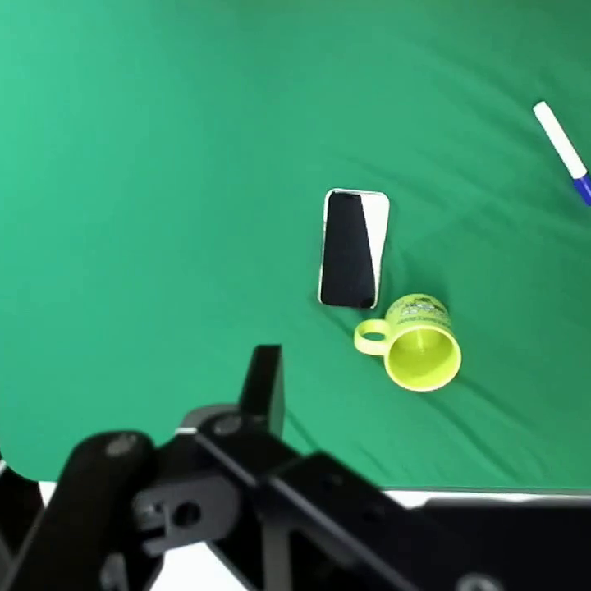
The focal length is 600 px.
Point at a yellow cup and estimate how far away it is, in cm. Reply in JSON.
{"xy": [418, 347], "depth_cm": 74.7}
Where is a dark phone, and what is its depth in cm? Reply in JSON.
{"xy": [349, 272], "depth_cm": 74.3}
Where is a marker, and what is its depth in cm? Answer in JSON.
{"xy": [582, 179], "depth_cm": 67.9}
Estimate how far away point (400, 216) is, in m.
0.718
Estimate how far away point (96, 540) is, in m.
0.085
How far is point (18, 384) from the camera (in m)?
0.845
